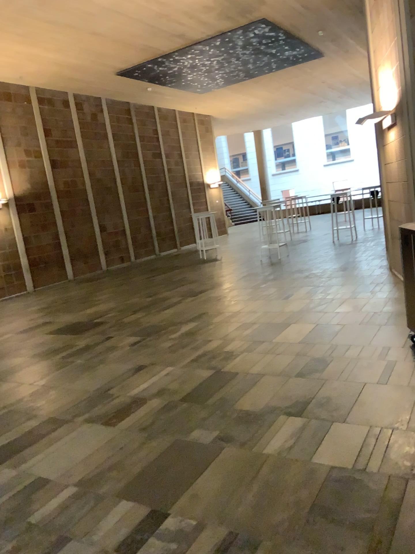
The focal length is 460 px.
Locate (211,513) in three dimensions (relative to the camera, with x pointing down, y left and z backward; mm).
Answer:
(1116, -17, -2160)

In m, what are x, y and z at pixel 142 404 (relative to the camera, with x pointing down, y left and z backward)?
(0.98, 0.50, -3.49)

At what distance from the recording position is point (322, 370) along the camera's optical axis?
3627 mm

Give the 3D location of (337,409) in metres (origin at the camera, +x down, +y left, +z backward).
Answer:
(0.86, -0.83, -2.97)

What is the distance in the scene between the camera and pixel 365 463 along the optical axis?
236 cm

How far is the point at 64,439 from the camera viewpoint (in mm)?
3104

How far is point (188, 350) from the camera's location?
463cm

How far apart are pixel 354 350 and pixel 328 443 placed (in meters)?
1.50

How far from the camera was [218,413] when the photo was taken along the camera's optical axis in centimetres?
316

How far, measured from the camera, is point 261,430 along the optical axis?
284 centimetres

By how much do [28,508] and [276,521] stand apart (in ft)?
4.34

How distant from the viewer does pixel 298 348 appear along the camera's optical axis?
13.8ft

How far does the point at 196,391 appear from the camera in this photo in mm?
3582

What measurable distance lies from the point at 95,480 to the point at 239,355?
1988 mm

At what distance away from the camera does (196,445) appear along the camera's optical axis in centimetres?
278

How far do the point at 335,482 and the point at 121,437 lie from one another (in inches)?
56.2

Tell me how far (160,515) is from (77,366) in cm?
267
